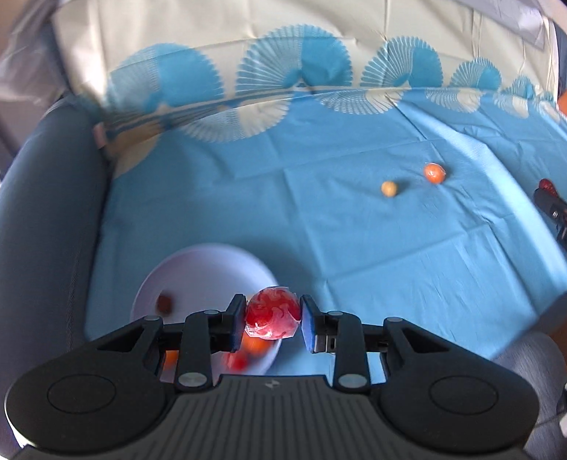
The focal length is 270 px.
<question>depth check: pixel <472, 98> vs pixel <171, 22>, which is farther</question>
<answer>pixel <472, 98></answer>
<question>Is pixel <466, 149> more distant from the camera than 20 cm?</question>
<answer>yes</answer>
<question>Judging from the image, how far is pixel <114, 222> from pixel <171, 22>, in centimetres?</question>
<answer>about 40.3 cm</answer>
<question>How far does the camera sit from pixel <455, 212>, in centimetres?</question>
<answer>about 39.7 cm</answer>
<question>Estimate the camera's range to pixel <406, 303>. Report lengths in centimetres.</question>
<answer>about 32.3 cm</answer>
